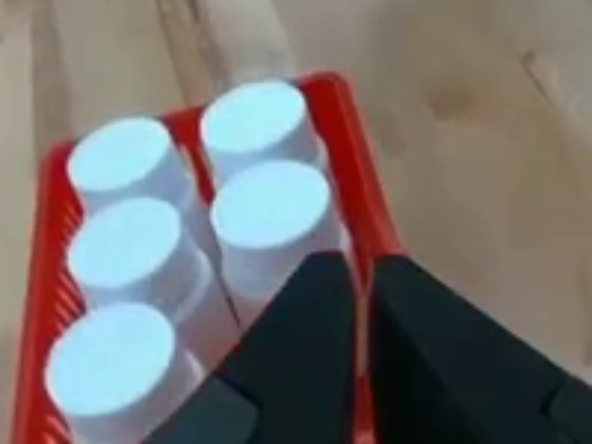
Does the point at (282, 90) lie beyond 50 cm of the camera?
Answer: no
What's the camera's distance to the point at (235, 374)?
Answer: 7.6 cm
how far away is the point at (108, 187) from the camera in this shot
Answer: 29.9 cm
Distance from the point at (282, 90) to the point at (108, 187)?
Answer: 6.5 cm
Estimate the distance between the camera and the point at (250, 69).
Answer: 45.4 cm
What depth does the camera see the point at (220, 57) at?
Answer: 46.7 cm
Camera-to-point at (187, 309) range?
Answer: 27.6 cm
